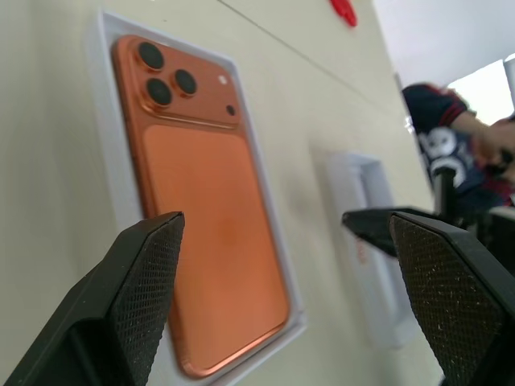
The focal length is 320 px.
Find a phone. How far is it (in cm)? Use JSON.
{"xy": [185, 114], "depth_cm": 16.6}
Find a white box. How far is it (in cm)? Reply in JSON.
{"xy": [108, 27], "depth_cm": 16.2}
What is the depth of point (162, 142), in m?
0.150
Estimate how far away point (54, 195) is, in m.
0.128
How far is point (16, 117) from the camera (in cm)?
12.7
